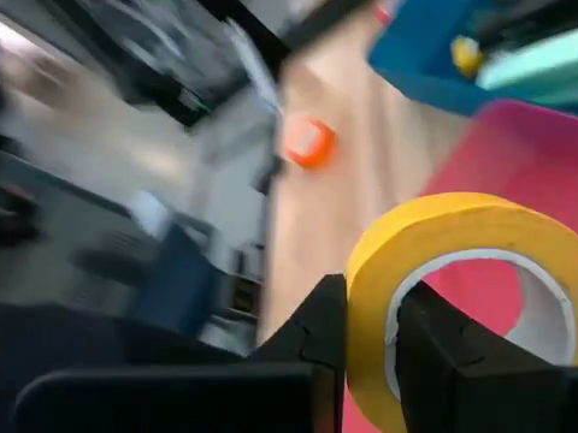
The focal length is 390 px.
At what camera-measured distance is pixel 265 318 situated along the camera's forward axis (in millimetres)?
453

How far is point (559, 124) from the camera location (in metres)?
0.236

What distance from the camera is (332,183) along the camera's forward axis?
18.22 inches

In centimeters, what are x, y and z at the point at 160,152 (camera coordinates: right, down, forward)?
(-101.6, -51.7, 321.9)

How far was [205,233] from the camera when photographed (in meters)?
1.351

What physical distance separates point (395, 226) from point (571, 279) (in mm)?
38

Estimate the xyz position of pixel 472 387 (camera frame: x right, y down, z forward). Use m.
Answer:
(0.025, 0.024, 0.051)

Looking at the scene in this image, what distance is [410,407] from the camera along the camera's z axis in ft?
0.256

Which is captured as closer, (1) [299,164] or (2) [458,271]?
(2) [458,271]

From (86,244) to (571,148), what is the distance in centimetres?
140.6

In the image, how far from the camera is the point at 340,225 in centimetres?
42.6

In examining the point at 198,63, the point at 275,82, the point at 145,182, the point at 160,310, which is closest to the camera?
the point at 275,82

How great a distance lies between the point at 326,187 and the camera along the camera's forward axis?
0.469 meters

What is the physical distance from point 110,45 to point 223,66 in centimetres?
20.2

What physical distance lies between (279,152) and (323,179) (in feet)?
0.403

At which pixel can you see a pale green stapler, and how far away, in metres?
[565,59], 0.259 metres

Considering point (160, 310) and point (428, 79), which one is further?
point (160, 310)

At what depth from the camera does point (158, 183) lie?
3.011 meters
